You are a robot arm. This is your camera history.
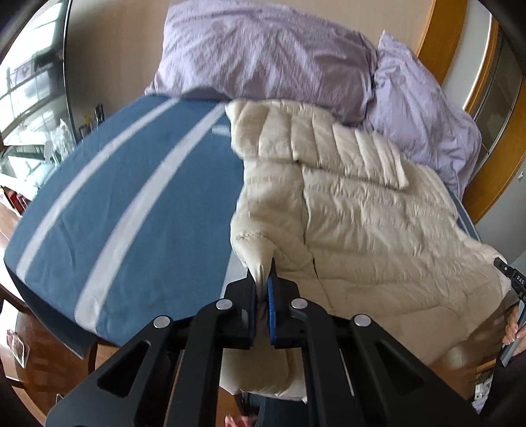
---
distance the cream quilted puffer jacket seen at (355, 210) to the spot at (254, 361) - 213 mm
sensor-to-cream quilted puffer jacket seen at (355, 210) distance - 242 mm
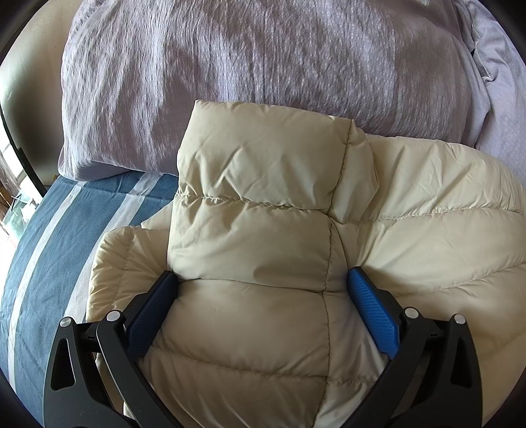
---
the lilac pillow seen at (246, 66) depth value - 101 mm
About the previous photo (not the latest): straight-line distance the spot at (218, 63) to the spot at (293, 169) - 343 mm
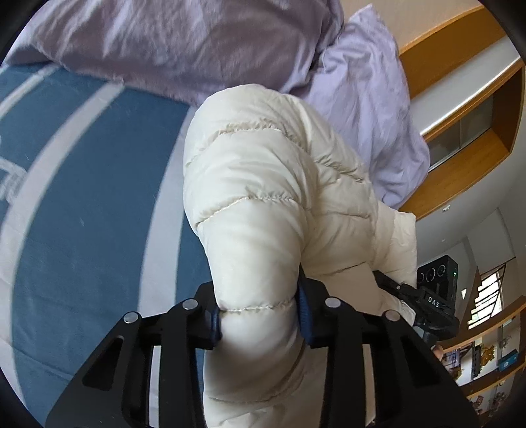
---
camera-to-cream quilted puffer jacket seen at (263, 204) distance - 96 mm
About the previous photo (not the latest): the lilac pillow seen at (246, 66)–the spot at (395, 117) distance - 109 mm
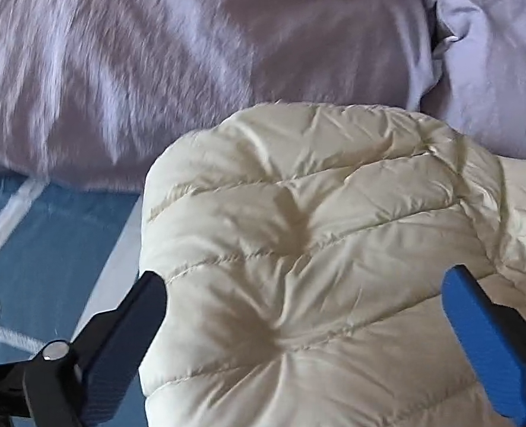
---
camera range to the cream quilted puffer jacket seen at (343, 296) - 157 mm
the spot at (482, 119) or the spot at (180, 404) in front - The spot at (180, 404)
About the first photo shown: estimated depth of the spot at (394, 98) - 414 mm
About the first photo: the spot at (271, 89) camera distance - 417 mm
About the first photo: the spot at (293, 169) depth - 259 mm
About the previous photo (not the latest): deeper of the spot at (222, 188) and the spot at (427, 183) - The spot at (427, 183)
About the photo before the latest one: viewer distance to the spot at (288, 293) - 89 mm
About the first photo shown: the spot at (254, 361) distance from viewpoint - 94 mm
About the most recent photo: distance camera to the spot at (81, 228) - 287 mm
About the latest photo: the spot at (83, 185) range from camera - 315 mm
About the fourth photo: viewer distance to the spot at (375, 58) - 296 mm
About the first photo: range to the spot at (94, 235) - 162 mm
